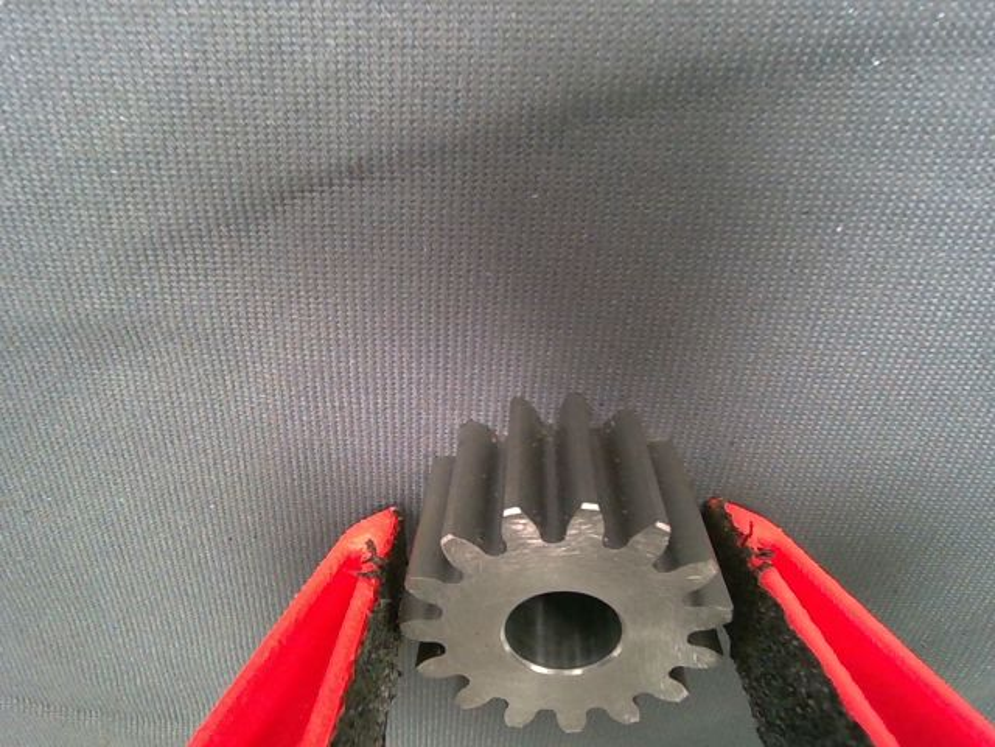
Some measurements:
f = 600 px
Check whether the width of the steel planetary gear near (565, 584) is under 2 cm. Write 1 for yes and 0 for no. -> 0
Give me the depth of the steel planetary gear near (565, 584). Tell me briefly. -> I'd say 7 cm.
